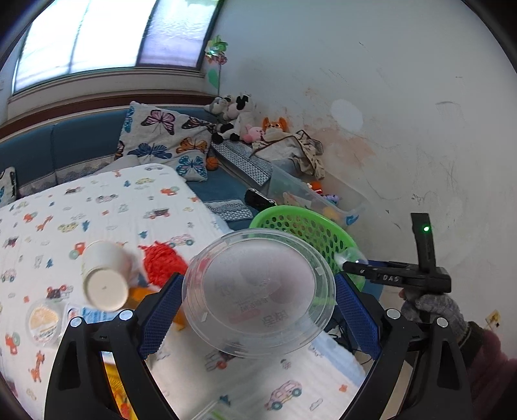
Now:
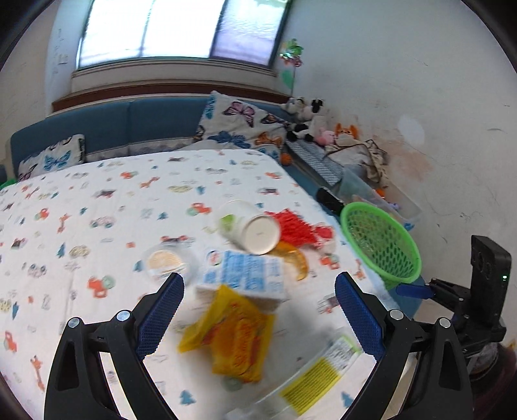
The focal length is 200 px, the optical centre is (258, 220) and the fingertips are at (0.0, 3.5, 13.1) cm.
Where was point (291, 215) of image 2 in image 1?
[162, 249]
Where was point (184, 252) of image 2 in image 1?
[62, 305]
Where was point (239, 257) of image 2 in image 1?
[94, 314]
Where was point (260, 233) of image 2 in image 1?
[104, 287]
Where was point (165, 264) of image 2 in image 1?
[44, 322]
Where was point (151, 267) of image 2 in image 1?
[32, 326]
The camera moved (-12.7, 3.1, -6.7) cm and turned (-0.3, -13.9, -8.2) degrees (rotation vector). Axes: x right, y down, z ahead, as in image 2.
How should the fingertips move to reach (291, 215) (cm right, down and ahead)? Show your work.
In image 1: (162, 249)
Lens distortion: too large to triangulate
Depth: about 33.2 cm
Right of the camera: about 5.6 cm
Down from the camera: about -0.7 cm
Offset = (right, down, depth) - fingertips = (5.6, -0.7, 33.2) - (0.0, 3.5, 13.1) = (5.6, -4.2, 20.1) cm
Between the fingers? no
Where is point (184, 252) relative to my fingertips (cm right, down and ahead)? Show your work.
In image 1: (62, 305)
Lens distortion: too large to triangulate
Depth: about 28.4 cm
Right of the camera: about -11.2 cm
Down from the camera: about 4.9 cm
Offset = (right, down, depth) - fingertips = (-11.2, 4.9, 28.4) - (0.0, 3.5, 13.1) = (-11.2, 1.4, 15.3) cm
Between the fingers? no
